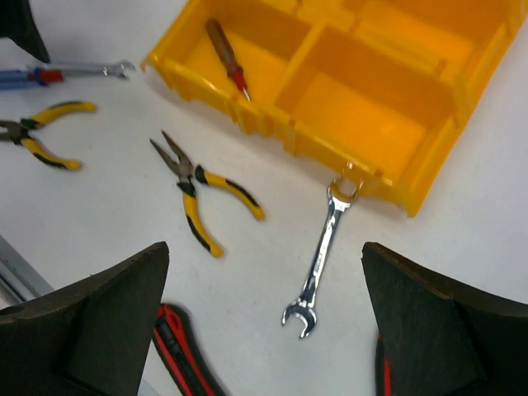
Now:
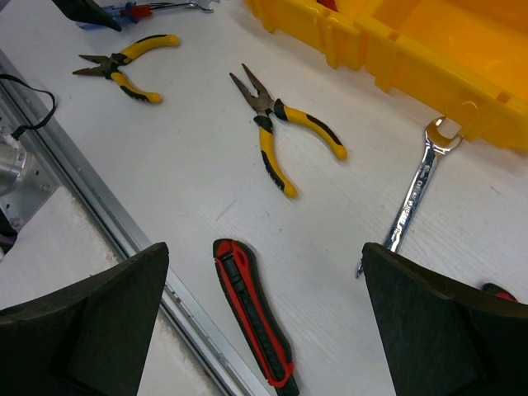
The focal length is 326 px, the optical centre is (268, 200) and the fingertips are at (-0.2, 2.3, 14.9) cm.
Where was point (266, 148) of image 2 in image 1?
[191, 212]
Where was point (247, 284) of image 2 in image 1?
[182, 345]
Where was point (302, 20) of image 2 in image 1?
[214, 98]
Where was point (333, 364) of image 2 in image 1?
out of view
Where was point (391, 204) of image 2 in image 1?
[305, 255]
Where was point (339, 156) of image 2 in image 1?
[258, 216]
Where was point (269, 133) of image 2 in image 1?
[192, 197]
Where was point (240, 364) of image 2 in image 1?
out of view
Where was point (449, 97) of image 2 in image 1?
[342, 166]
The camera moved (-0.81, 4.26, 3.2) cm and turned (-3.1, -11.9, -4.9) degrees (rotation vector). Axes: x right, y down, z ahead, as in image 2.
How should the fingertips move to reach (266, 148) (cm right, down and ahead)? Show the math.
In image 1: (191, 212)
Lens distortion: small
With the camera's turn undone = (191, 212) rotated by (3.1, 11.9, 4.9) degrees = (260, 191)
Shift in y = 191 - 148 = 43 px
Pixels from centre = 191 - 200 = -9 px
Depth = (focal length × move down - pixels from centre × move ahead) / shift = (326 × 4.26 - (-9) × 3.2) / 43 = (1388.76 - (-28.8)) / 43 = 1417.56 / 43 = 33.0 cm
Right of the camera = (x - centre x) × depth / focal length = (266 - 268) × 33.0 / 326 = -0.2 cm
Down from the camera = (y - centre y) × depth / focal length = (148 - 200) × 33.0 / 326 = -5.3 cm
From the fingertips = (right, down, depth) - fingertips = (-0.2, -5.3, 33.0) - (-0.2, 2.3, 14.9) = (0.0, -7.6, 18.1) cm
Would closing now pinch that exact spot? no
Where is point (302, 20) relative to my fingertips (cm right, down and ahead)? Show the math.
In image 1: (214, 98)
Lens distortion: small
With the camera's turn undone = (214, 98) rotated by (3.1, 11.9, 4.9) degrees = (291, 78)
Shift in y = 78 - 20 = 58 px
Pixels from centre = 78 - 200 = -122 px
Depth = (focal length × move down - pixels from centre × move ahead) / shift = (326 × 4.26 - (-122) × 3.2) / 58 = (1388.76 - (-390.4)) / 58 = 1779.16 / 58 = 30.7 cm
Right of the camera ≈ 3.3 cm
Down from the camera ≈ -17.2 cm
From the fingertips = (right, down, depth) - fingertips = (3.3, -17.2, 30.7) - (-0.2, 2.3, 14.9) = (3.5, -19.5, 15.8) cm
Would closing now pinch that exact spot? no
